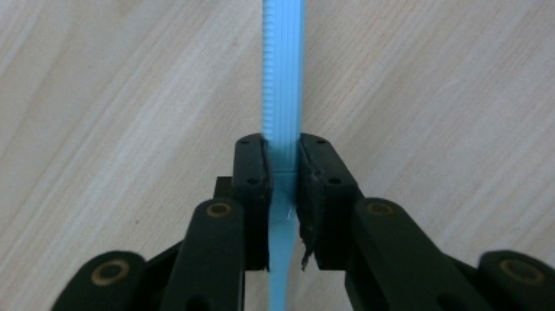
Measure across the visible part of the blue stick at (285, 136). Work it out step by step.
Real size ≈ 1.1 cm
Opposite edges: (263, 136), (299, 137)
Size in the image = sqrt((299 - 263)^2 + (137 - 136)^2) = 36 px
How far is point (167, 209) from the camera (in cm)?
13.4
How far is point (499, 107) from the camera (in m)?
0.125
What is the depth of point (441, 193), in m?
0.128
